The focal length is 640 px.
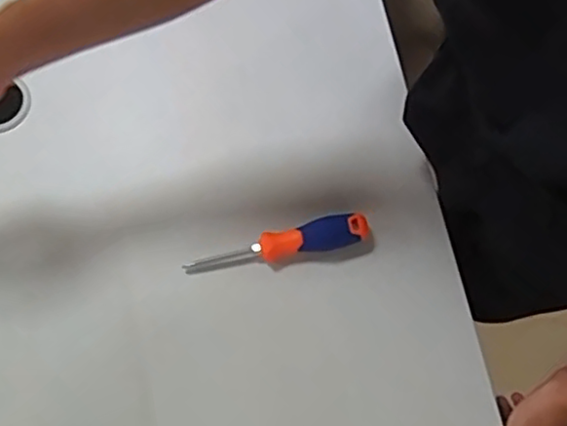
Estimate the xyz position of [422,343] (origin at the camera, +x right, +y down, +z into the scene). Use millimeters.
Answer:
(134, 126, 622)

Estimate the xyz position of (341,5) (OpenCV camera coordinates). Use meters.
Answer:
(0.064, -0.229, 0.706)

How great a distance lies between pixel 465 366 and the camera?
2.014 feet

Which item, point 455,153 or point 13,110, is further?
point 13,110

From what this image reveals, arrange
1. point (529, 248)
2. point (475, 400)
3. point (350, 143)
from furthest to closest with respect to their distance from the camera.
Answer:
point (350, 143), point (475, 400), point (529, 248)

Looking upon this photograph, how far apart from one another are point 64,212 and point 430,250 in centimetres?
38.5

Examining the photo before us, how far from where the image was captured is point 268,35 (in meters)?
0.716

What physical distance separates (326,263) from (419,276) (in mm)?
92

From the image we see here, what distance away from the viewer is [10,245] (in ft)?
2.188

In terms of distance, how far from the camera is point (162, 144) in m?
0.708

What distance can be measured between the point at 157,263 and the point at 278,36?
28.4 cm

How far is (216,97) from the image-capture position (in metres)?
0.714

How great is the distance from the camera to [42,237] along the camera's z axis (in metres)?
0.671

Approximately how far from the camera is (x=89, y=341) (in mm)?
625

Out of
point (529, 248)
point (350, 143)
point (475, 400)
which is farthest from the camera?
point (350, 143)

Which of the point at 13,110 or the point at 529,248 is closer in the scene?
the point at 529,248

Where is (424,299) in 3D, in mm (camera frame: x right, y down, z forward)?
(139, 85, 632)

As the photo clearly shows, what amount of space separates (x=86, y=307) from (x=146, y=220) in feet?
0.350

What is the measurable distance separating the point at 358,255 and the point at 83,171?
314mm

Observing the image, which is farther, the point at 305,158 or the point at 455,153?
the point at 305,158

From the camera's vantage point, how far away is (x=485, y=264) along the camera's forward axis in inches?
24.91

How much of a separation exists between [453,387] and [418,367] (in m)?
0.037

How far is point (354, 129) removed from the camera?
68.5 cm
